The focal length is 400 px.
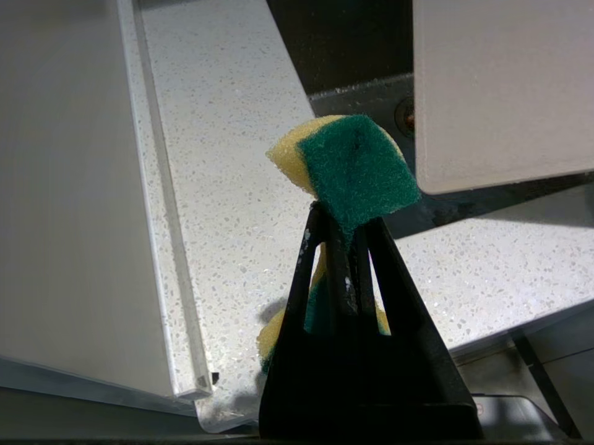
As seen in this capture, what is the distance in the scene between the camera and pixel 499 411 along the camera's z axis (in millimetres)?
829

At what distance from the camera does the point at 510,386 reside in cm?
104.7

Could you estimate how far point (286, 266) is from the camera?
12.85 inches

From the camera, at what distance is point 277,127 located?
40.1 cm

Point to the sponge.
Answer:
(354, 170)

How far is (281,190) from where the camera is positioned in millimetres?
363
